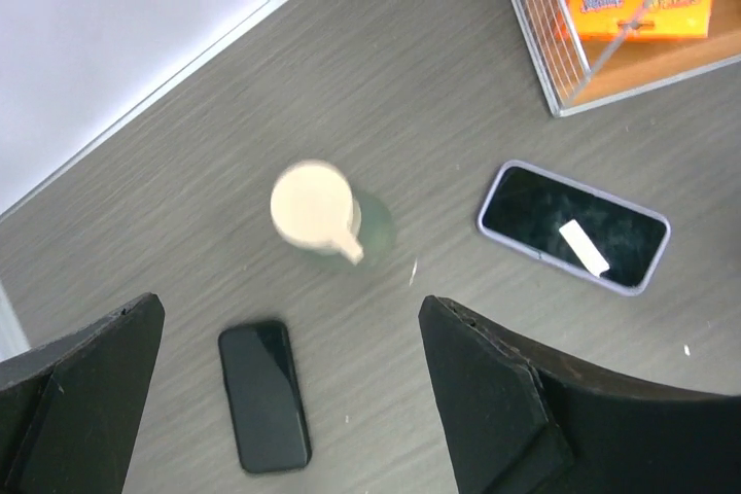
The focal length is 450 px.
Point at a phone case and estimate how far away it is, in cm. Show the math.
Pixel: (514, 244)
Endpoints: (557, 266), (589, 186)
Size in pixels = √((589 − 557)² + (266 − 186)²) = 86 px
Real size ≈ 7.9 cm
Distance = focal length × real size ÷ size in pixels = 450 × 7.9 ÷ 86 = 41.3 cm
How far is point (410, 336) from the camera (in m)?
0.436
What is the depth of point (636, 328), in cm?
39.3
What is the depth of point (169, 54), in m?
0.502
